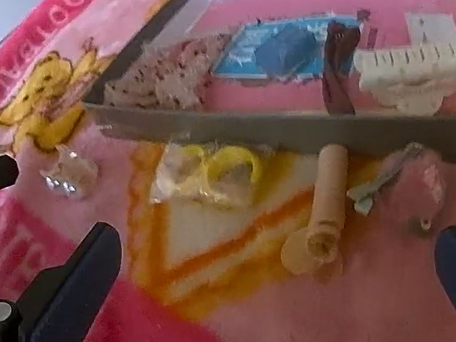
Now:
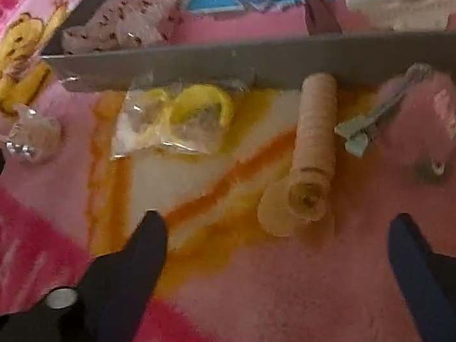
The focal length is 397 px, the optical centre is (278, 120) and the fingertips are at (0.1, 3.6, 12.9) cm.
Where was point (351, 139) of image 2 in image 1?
[360, 201]
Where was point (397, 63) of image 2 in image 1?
[398, 139]
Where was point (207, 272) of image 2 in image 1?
[236, 300]
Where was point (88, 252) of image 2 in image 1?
[127, 283]
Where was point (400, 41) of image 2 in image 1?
[401, 123]
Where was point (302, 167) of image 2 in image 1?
[319, 221]
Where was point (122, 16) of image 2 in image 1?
[160, 76]
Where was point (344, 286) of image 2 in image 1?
[348, 314]
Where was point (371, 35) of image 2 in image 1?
[378, 117]
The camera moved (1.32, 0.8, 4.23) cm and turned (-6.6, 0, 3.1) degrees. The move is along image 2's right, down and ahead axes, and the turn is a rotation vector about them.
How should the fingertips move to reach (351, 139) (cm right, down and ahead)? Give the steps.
Same point in image 1: (360, 201)
Lens distortion: too large to triangulate
Depth ≈ 13.9 cm
Right of the camera = (x − centre x) × depth / focal length = (351 − 278) × 13.9 / 397 = 2.6 cm
Down from the camera = (y − centre y) × depth / focal length = (139 − 120) × 13.9 / 397 = 0.7 cm
From the fingertips = (right, down, depth) − fingertips = (2.6, 0.7, 13.9) − (0.1, 3.6, 12.9) = (2.5, -2.9, 1.0) cm
Would closing now pinch that exact spot? no
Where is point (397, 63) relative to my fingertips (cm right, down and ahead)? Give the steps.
Same point in image 1: (398, 139)
Lens distortion: too large to triangulate
Depth ≈ 17.3 cm
Right of the camera ≈ 5.4 cm
Down from the camera ≈ -2.6 cm
From the fingertips = (right, down, depth) − fingertips = (5.4, -2.6, 17.3) − (0.1, 3.6, 12.9) = (5.3, -6.2, 4.4) cm
Would closing now pinch that exact spot? no
